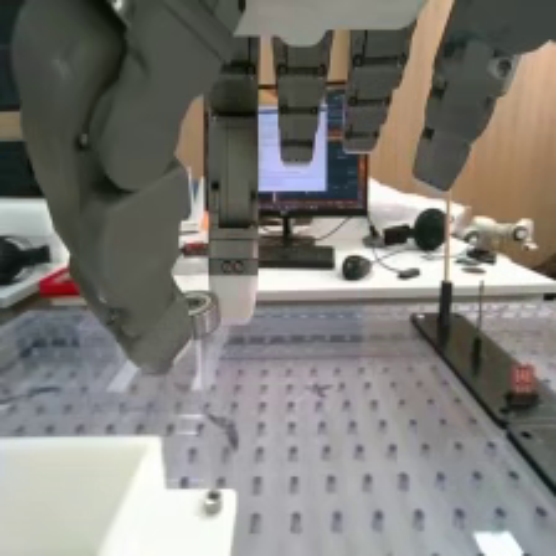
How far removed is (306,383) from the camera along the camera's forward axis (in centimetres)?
32.6

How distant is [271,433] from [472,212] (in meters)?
2.767

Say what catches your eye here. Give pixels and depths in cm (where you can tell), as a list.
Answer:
- bearing (202,313)
- red block (522,383): 29.0 cm

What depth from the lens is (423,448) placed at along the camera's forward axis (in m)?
0.251

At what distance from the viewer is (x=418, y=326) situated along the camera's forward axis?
0.418 meters

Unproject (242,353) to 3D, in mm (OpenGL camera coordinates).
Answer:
(-43, -63, -371)

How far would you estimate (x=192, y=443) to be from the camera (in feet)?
0.838

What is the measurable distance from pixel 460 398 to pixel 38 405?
372mm

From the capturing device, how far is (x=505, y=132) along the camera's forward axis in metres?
2.483

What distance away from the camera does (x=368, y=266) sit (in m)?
0.828

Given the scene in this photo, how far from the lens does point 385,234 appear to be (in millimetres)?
1118

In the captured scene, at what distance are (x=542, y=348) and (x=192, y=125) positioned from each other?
2601 mm

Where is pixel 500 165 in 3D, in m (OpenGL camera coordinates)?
(1.633, 0.630, -2.520)

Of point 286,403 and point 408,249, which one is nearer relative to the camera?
point 286,403

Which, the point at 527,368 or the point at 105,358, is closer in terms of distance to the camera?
the point at 527,368

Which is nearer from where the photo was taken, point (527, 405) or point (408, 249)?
point (527, 405)

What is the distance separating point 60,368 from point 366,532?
0.319m

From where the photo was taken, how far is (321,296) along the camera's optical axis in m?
0.771
